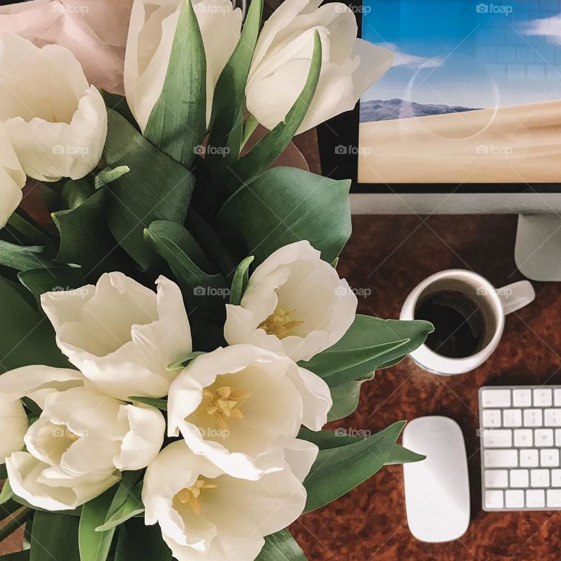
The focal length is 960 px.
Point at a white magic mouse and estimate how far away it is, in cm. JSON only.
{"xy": [436, 480], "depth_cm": 77.6}
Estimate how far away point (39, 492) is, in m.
0.454
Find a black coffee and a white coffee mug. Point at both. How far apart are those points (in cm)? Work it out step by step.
Black coffee: at (453, 323), depth: about 79.2 cm
White coffee mug: at (487, 306), depth: about 76.2 cm
Gap in the image plane: about 2.6 cm
Depth gap = 79.2 - 76.2 = 3.0 cm
Distance = sqrt(gap in the image plane^2 + depth gap^2) = sqrt(2.6^2 + 3.0^2) = 4.0 cm
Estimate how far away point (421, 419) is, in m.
0.790
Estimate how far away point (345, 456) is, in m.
0.573
